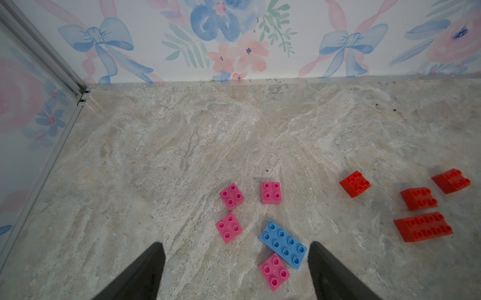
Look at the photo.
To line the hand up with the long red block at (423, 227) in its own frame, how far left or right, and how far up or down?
Right 291 mm, down 128 mm.
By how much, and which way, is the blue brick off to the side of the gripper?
Right 72 mm.
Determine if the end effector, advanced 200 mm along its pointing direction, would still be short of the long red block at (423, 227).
No.
